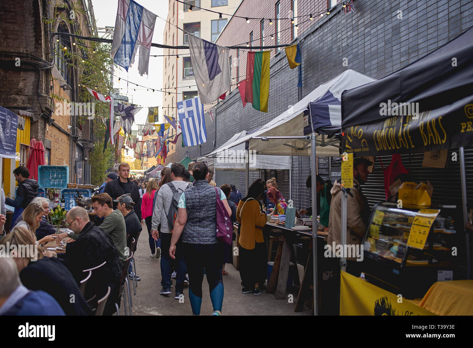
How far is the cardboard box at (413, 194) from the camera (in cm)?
389.6
